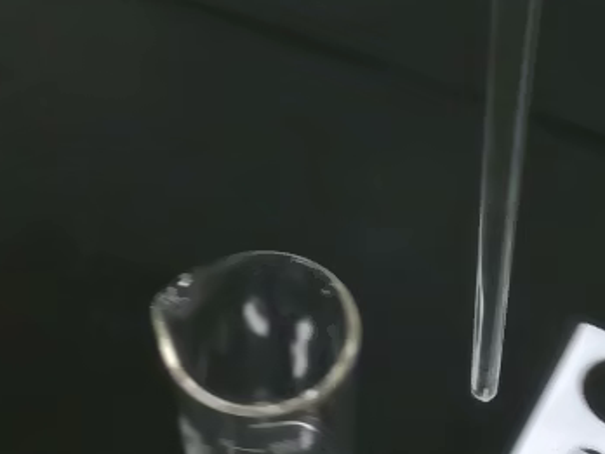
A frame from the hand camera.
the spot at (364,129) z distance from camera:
57.4cm
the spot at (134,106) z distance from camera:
58.5cm
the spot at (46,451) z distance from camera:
44.9cm
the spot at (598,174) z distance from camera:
55.1cm
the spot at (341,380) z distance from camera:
35.0cm
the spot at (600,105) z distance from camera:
58.7cm
